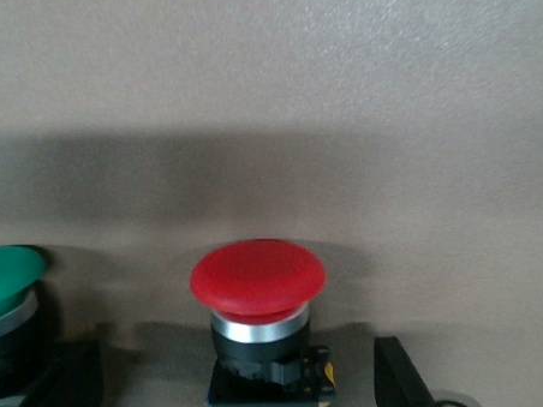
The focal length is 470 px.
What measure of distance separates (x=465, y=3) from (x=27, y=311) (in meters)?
0.162

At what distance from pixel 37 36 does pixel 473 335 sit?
173 millimetres

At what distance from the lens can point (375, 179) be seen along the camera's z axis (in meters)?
0.149

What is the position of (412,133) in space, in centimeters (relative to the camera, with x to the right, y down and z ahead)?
(4.4, -2.2, 14.5)

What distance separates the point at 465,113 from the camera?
5.63 inches

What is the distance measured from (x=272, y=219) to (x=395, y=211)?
0.040 meters

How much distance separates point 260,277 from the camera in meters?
0.134

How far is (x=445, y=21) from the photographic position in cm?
13.6

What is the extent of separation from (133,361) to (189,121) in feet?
0.288

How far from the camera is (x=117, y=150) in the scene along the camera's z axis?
14.9 cm

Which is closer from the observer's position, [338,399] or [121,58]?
[121,58]

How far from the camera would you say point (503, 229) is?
152 millimetres

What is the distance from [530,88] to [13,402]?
0.603 ft

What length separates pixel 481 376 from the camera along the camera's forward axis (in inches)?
6.48

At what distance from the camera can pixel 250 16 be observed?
138mm

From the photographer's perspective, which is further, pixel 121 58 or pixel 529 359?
pixel 529 359

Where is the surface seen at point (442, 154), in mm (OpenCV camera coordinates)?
(54, -16, 146)

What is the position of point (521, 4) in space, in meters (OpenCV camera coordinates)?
(0.075, -0.059, 0.135)

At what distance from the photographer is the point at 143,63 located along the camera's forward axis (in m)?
0.142
